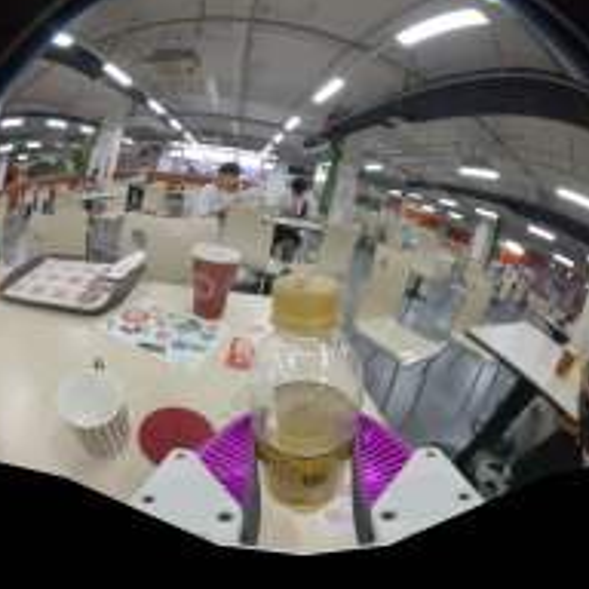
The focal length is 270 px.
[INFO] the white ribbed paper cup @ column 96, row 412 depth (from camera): 0.21 metres.
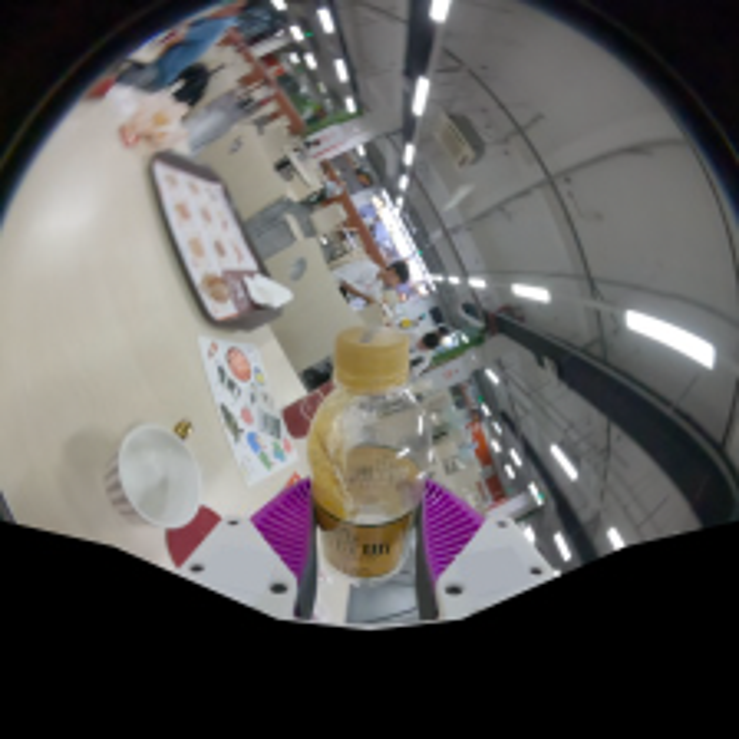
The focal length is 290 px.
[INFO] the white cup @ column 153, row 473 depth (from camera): 0.18 metres.
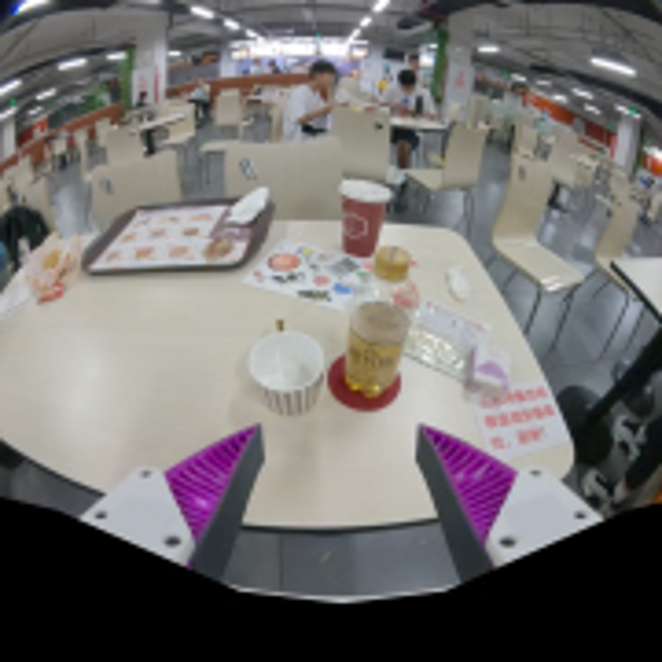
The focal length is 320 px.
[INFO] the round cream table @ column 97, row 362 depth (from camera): 0.37 metres.
